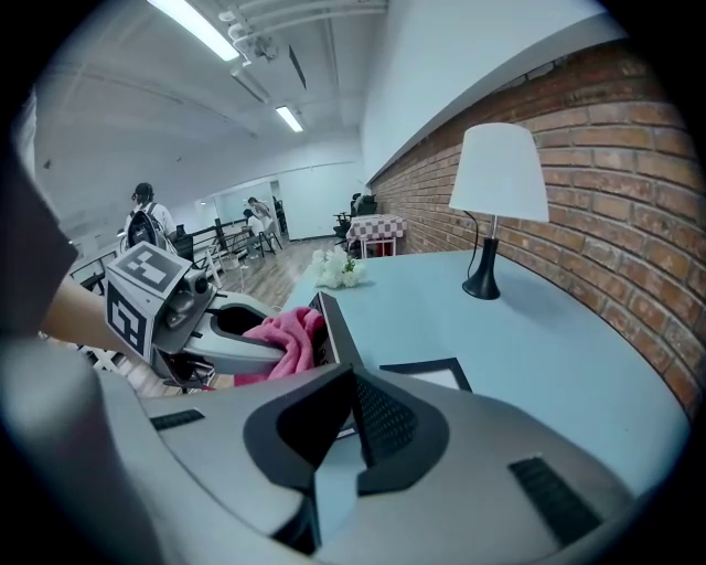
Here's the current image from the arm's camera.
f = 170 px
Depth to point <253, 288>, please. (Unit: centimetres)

224.1 centimetres

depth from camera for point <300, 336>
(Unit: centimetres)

14.1 centimetres

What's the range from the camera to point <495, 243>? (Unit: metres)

0.296 metres

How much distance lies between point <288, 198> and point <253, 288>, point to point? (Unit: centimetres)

310.3 centimetres

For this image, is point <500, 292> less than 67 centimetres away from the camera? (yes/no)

Yes

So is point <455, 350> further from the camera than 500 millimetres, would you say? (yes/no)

No

